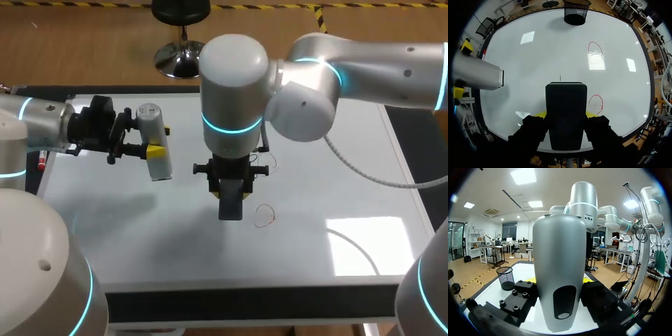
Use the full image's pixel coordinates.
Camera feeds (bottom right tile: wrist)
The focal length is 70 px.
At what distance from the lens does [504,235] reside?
15.967 ft

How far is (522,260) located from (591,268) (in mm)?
3036

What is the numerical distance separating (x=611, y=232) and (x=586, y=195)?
6.392m

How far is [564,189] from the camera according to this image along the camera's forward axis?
5.852ft

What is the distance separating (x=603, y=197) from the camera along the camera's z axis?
1.740 m

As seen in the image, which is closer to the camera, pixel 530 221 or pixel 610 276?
pixel 610 276

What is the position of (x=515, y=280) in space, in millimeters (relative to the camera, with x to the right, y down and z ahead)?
(-262, 178, 347)

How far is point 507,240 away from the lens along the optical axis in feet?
15.605

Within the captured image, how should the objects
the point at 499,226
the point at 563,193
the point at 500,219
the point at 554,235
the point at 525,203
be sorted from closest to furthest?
the point at 554,235 < the point at 563,193 < the point at 525,203 < the point at 500,219 < the point at 499,226

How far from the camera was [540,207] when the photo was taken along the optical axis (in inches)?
126.68

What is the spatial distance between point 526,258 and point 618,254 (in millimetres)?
6423

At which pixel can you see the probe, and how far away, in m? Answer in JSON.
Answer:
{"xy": [559, 256], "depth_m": 0.065}

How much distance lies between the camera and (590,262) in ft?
9.795

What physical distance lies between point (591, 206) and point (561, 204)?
10.979ft

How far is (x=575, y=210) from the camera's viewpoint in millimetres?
190

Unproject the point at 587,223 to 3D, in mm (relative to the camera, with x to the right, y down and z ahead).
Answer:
(75, -70, 183)

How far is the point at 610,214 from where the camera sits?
41.7 centimetres

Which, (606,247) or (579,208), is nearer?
(579,208)
